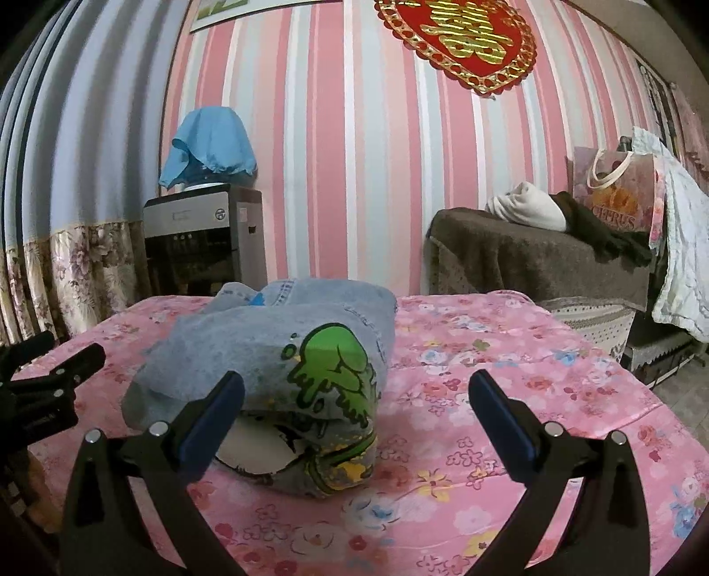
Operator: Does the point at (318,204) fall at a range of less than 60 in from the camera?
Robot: yes
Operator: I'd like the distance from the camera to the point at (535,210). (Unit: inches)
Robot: 26.1
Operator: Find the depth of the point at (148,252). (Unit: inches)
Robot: 27.9
